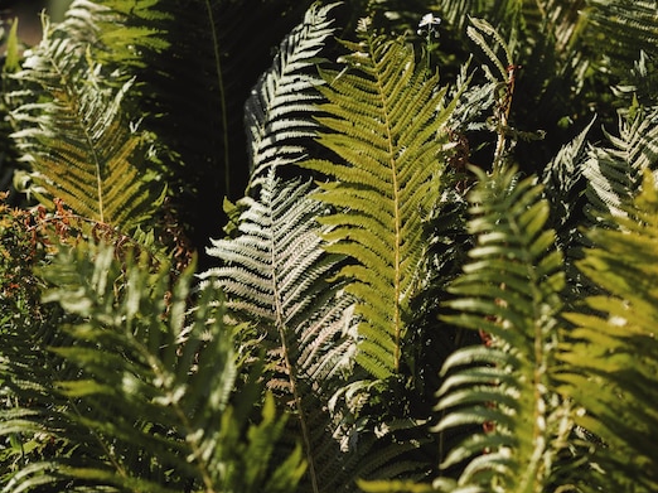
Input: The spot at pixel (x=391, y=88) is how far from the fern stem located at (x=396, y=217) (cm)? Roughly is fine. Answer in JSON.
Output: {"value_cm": 23}
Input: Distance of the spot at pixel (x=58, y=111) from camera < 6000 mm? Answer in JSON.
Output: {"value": true}
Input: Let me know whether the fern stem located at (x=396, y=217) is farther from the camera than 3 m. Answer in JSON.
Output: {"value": false}
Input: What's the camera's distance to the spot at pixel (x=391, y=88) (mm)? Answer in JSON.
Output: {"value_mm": 2147}
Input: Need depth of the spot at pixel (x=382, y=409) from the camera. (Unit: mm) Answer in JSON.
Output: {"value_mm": 2061}
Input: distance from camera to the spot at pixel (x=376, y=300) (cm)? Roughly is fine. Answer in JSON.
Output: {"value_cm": 201}
